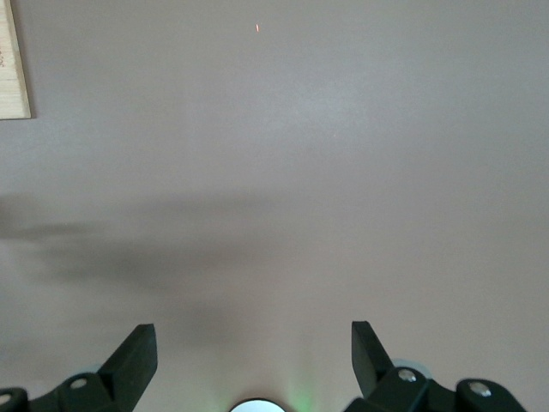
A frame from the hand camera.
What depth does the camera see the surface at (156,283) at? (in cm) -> 66.1
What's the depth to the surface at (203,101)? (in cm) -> 60.0
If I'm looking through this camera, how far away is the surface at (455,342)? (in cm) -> 68.8
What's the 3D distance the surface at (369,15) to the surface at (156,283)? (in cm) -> 63.8
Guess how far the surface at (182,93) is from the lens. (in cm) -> 59.7
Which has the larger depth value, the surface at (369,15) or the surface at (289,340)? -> surface at (289,340)
